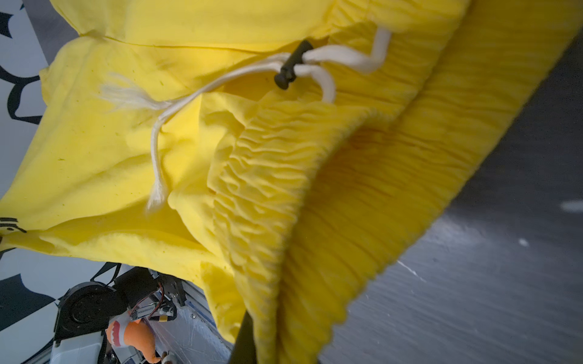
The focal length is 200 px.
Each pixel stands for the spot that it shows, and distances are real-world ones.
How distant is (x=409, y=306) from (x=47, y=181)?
417mm

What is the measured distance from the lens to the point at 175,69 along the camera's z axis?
0.552 feet

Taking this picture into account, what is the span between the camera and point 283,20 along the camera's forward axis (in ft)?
0.35

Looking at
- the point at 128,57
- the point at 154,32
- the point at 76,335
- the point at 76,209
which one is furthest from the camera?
the point at 76,335

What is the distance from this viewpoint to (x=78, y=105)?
224 millimetres

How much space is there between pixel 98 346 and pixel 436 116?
1.705 ft

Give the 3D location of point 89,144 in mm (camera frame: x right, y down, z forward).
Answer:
(-218, -43, 236)

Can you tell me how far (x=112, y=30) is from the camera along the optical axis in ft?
0.63

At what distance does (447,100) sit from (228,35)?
0.12 meters

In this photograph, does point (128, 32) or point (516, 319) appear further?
point (128, 32)

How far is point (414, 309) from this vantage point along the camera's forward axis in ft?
0.42

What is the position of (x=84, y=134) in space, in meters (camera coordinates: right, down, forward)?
(-0.221, -0.053, 0.233)

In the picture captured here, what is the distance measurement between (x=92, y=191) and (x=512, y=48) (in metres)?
0.36

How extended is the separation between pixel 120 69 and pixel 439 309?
0.31 metres

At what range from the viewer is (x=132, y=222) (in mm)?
229

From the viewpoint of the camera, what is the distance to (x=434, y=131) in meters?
0.08

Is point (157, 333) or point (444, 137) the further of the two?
point (157, 333)

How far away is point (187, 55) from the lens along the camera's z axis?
0.16m

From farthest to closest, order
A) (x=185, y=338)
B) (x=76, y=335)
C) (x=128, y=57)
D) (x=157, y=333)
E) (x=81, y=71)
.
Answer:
(x=157, y=333) → (x=185, y=338) → (x=76, y=335) → (x=81, y=71) → (x=128, y=57)

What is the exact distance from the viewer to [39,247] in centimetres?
29.8

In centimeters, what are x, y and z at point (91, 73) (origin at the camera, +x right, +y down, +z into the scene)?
(-19.0, -10.6, 20.9)

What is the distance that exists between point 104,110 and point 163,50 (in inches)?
4.22

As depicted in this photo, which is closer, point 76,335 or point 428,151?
point 428,151
